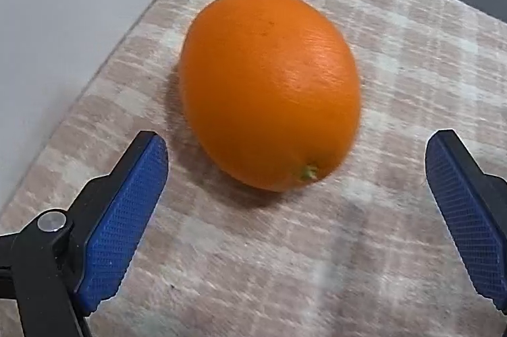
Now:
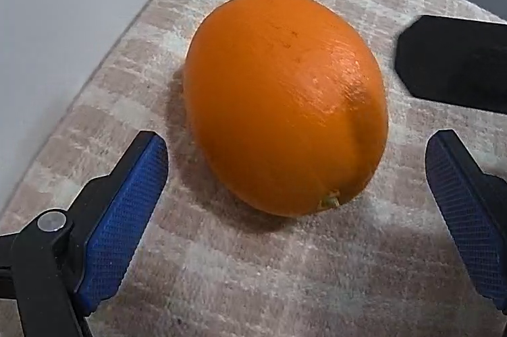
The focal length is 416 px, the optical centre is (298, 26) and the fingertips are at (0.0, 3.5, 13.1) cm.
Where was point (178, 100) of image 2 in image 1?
[175, 90]
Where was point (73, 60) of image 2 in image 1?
[76, 57]
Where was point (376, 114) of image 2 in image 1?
[347, 97]
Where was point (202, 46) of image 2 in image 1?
[195, 39]
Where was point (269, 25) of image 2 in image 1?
[253, 18]
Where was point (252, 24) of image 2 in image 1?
[238, 18]
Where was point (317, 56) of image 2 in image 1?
[292, 43]
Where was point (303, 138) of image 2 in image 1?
[282, 118]
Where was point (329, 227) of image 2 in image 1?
[313, 205]
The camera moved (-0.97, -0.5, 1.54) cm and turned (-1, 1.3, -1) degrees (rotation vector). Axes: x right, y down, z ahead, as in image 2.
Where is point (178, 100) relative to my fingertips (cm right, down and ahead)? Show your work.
Match in image 1: (175, 90)
Lens distortion: small
With the camera's turn undone = (175, 90) rotated by (1, -1.3, 1) degrees = (164, 81)
Disparity in y = 81 − 100 = -19 px
Pixels from centre = 81 − 26 = 55 px
Depth = (focal length × move down − pixels from centre × move ahead) ÷ disparity = (416 × (-0.5) − 55 × 1.54) ÷ (-19) = (-208 − 84.7) ÷ (-19) = -292.7 ÷ (-19) = 15.4 cm
Right of the camera ≈ -4.6 cm
Down from the camera ≈ 2.9 cm
From the fingertips = (right, down, depth) − fingertips = (-4.6, 2.9, 15.4) − (0.0, 3.5, 13.1) = (-4.6, -0.6, 2.3) cm
Between the fingers? no
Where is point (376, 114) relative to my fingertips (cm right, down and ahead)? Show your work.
Match in image 1: (347, 97)
Lens distortion: small
With the camera's turn undone = (347, 97) rotated by (1, -1.3, 1) degrees = (336, 90)
Disparity in x = 336 − 376 = -40 px
Pixels from centre = 336 − 298 = 38 px
Depth = (focal length × move right − pixels from centre × move ahead) ÷ disparity = (416 × (-0.97) − 38 × 1.54) ÷ (-40) = (-403.52 − 58.52) ÷ (-40) = -462.04 ÷ (-40) = 11.6 cm
Right of the camera = (x − centre x) × depth ÷ focal length = (376 − 298) × 11.6 ÷ 416 = 2.2 cm
Down from the camera = (y − centre y) × depth ÷ focal length = (114 − 26) × 11.6 ÷ 416 = 2.5 cm
From the fingertips = (right, down, depth) − fingertips = (2.2, 2.5, 11.6) − (0.0, 3.5, 13.1) = (2.2, -1.0, -1.5) cm
Between the fingers? maybe
